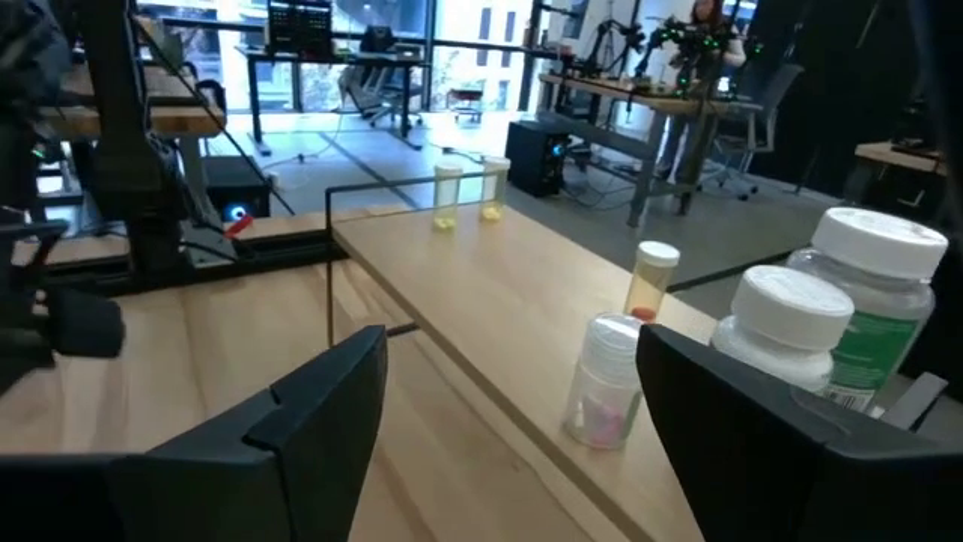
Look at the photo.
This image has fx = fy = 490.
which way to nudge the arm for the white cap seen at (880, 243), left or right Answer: Right
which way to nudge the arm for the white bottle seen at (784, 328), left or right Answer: Right
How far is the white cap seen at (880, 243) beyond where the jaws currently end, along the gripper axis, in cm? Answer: 11.4 cm
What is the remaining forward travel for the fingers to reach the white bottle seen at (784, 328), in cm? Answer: 7.7 cm
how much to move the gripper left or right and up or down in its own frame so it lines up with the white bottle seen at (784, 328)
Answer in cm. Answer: 11.2 cm right and 3.6 cm down
